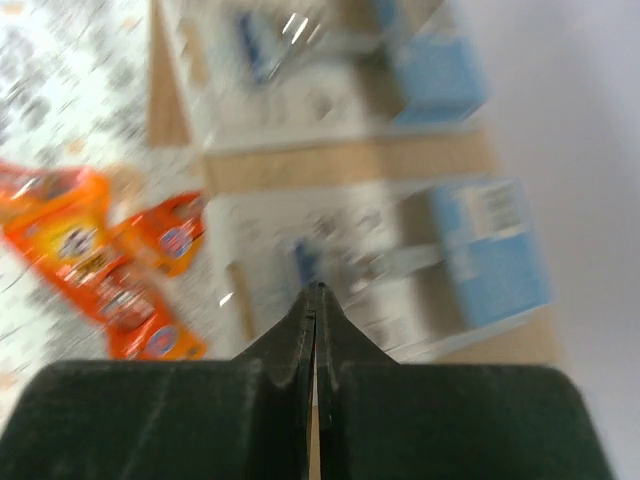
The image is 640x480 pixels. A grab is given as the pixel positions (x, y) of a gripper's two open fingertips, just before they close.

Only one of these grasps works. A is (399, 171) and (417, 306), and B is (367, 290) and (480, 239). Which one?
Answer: A

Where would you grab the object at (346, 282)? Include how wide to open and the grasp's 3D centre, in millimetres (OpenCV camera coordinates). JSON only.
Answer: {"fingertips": [[407, 187], [451, 340]], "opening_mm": 90, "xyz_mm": [62, 10, 223]}

